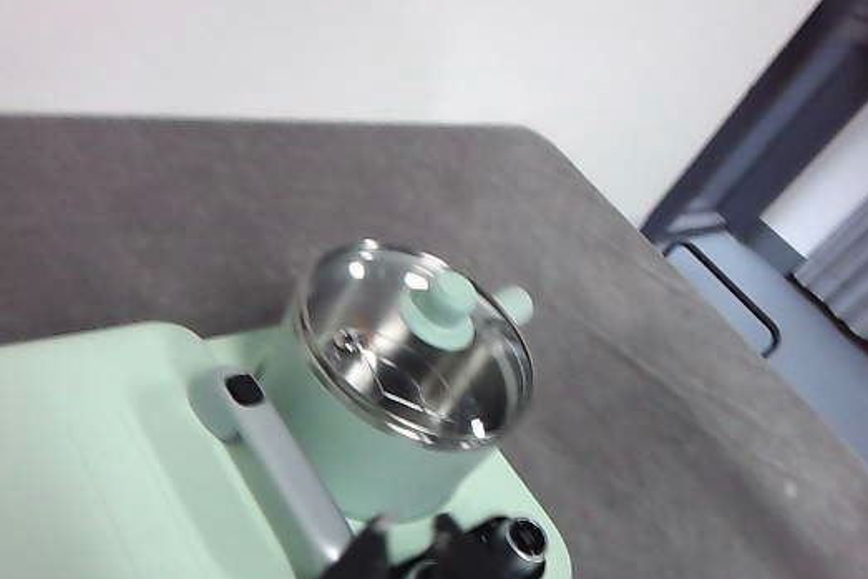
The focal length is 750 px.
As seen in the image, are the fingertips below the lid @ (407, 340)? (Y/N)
Y

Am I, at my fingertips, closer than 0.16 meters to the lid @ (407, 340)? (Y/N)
N

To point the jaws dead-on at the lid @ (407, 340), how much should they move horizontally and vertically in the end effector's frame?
left by 0.003 meters / down by 0.074 meters

